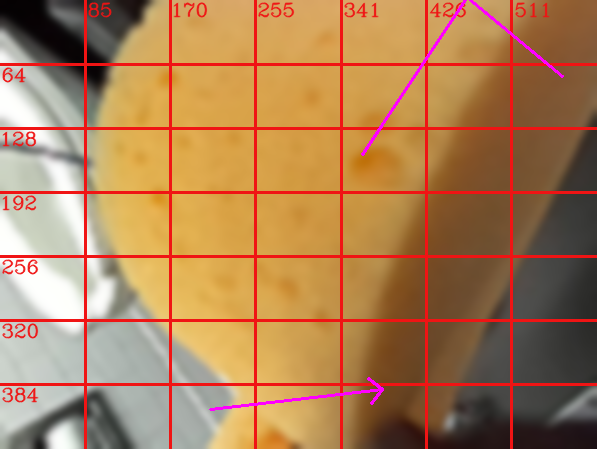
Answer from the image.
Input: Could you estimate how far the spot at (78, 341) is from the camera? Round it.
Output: Approx. 1.07 m
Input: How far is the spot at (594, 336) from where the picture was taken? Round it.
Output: Approx. 0.34 m
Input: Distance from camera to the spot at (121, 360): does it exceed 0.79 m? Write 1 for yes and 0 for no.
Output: 1
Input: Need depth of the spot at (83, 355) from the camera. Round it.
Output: Approx. 1.05 m
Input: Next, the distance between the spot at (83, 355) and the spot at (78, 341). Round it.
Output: Approx. 0.05 m
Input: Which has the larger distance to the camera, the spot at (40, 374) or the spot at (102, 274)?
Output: The spot at (40, 374)
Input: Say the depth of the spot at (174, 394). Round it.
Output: Approx. 1.09 m
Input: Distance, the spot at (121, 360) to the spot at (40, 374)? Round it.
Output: Approx. 0.20 m
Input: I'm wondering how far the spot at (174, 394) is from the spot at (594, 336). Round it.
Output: Approx. 1.01 m
